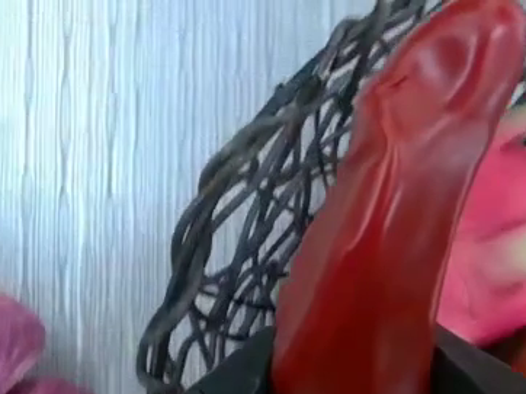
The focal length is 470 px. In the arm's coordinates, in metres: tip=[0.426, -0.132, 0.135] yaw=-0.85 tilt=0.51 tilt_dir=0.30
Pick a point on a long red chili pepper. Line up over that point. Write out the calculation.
Long red chili pepper: at (359, 291)
Where the gripper would land: (336, 343)
Gap right in the picture ≈ -0.004 m
Gap up in the picture ≈ 0.010 m
Picture right, in the arm's axes = (cos(yaw), sin(yaw)) = (cos(-0.85), sin(-0.85)) = (0.660, -0.751)
Picture up, in the arm's axes = (-sin(yaw), cos(yaw)) = (0.751, 0.660)
Move = gap right × picture right + gap up × picture up = -0.004 × (0.660, -0.751) + 0.010 × (0.751, 0.660) = (0.005, 0.010) m
Goal = tip + move = (0.426, -0.132) + (0.005, 0.010) = (0.431, -0.122) m
Distance to move = √(0.005² + 0.010²) = 0.011 m
Lined up before the move (within 0.02 m)? 0.011 < 0.02, so yes
